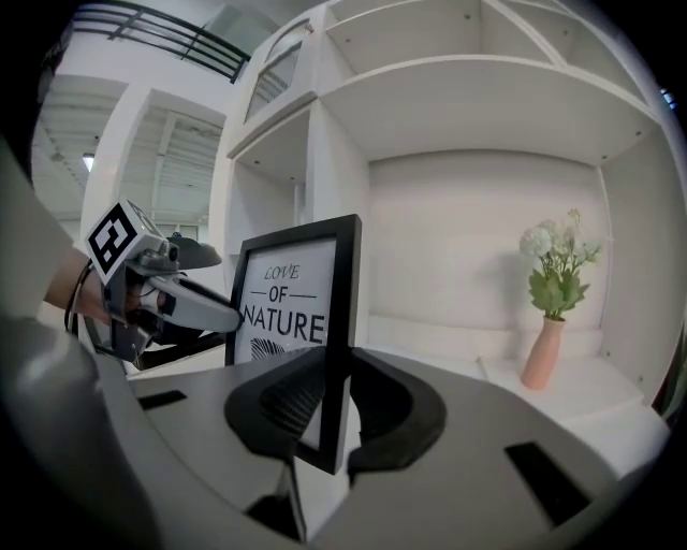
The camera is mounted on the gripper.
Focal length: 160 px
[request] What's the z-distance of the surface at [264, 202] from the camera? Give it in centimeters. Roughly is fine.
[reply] Looks like 43 cm.
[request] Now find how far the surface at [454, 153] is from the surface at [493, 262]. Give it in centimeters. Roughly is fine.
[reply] They're about 28 cm apart.
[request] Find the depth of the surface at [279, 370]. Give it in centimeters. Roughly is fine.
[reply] It's 7 cm away.
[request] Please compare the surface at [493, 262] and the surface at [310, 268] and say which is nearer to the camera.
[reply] The surface at [310, 268].
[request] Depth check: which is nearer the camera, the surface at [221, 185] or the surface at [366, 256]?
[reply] The surface at [366, 256] is nearer the lens.
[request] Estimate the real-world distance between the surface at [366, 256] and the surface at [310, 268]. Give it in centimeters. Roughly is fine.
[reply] Close to 29 cm.
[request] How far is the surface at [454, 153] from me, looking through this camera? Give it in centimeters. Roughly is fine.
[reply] That's 30 cm.
